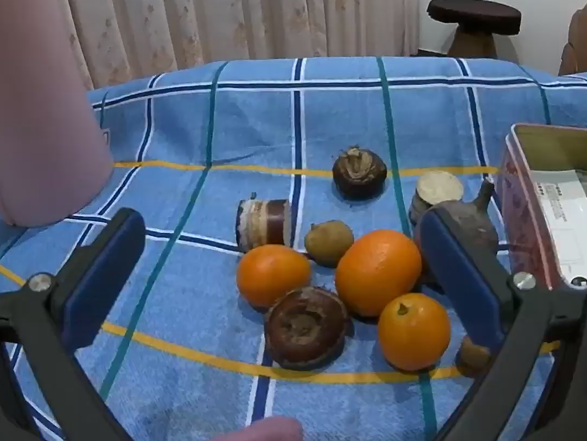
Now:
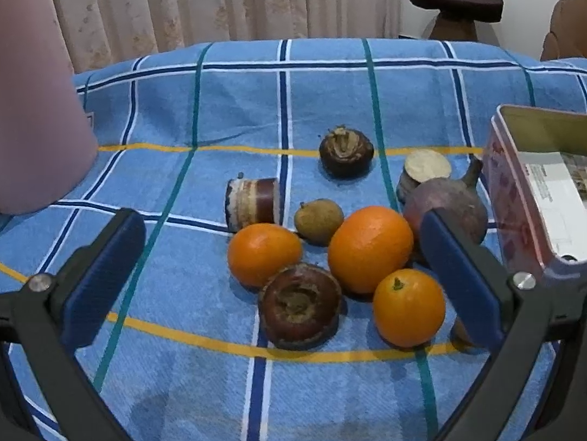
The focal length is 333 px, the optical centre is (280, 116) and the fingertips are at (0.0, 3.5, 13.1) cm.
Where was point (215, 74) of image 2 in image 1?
[229, 93]
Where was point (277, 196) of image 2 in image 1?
[288, 218]
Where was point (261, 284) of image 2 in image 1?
[268, 305]
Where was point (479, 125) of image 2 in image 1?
[493, 144]
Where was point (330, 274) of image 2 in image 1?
[336, 297]
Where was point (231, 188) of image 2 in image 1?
[243, 209]
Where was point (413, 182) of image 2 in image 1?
[425, 204]
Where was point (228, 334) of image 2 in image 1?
[234, 353]
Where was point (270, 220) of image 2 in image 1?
[280, 242]
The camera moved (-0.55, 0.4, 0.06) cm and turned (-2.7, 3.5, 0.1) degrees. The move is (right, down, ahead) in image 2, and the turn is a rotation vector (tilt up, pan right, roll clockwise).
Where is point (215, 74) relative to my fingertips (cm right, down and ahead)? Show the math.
Match in image 1: (229, 93)
Lens distortion: small
With the camera's turn undone = (229, 93) rotated by (2.7, -3.5, -0.1) degrees = (208, 77)
Parallax in x = 208 - 215 = -7 px, too small to triangulate
Depth by eye ≈ 29.7 cm
Right of the camera = (x - centre x) · depth / focal length = (215 - 280) · 29.7 / 333 = -5.8 cm
Down from the camera = (y - centre y) · depth / focal length = (74 - 116) · 29.7 / 333 = -3.7 cm
Offset = (right, down, depth) - fingertips = (-5.8, -3.7, 29.7) - (0.0, 3.5, 13.1) = (-5.8, -7.2, 16.6) cm
Between the fingers? no
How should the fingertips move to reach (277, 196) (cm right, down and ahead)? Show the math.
Match in image 1: (288, 218)
Lens distortion: small
With the camera's turn undone = (288, 218) rotated by (2.7, -3.5, -0.1) degrees = (268, 201)
Parallax in x = 268 - 277 = -9 px, too small to triangulate
Depth by eye ≈ 19.5 cm
Right of the camera = (x - centre x) · depth / focal length = (277 - 280) · 19.5 / 333 = -0.2 cm
Down from the camera = (y - centre y) · depth / focal length = (196 - 116) · 19.5 / 333 = 4.7 cm
Offset = (right, down, depth) - fingertips = (-0.2, 4.7, 19.5) - (0.0, 3.5, 13.1) = (-0.2, 1.2, 6.4) cm
Between the fingers? no
